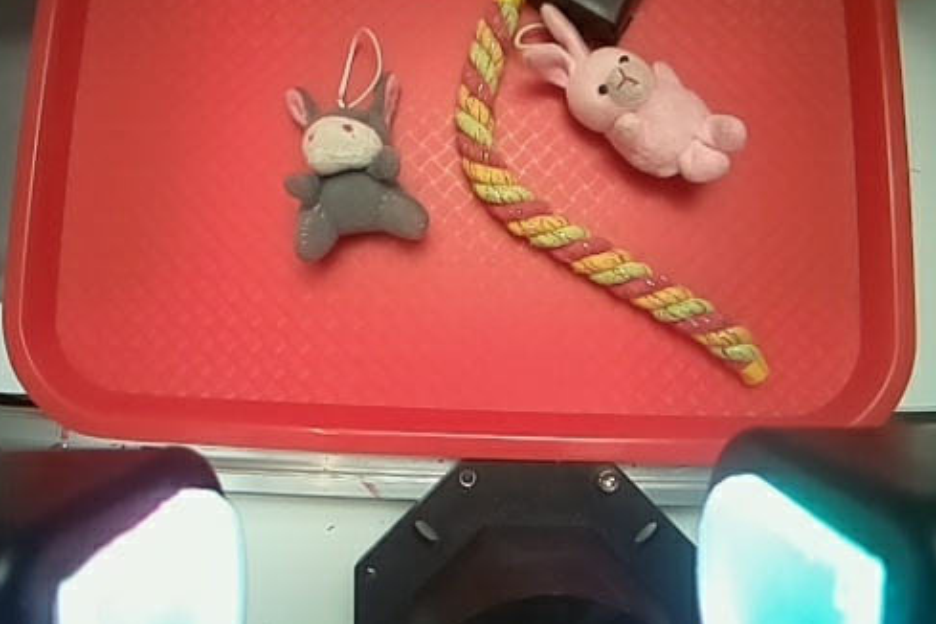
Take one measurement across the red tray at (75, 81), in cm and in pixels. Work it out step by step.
True size ≈ 40.6 cm
Edges: (22, 125), (903, 150)
Apparent size = √((903 - 22)² + (150 - 125)²) = 881 px
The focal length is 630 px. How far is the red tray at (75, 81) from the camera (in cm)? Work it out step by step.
Depth = focal length · true size / apparent size = 630 · 40.6 / 881 = 29.0 cm
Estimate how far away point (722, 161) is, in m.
0.258
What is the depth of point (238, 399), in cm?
28.4
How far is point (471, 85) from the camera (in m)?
0.281
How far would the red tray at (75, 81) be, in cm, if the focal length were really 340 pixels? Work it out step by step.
Depth = focal length · true size / apparent size = 340 · 40.6 / 881 = 15.7 cm
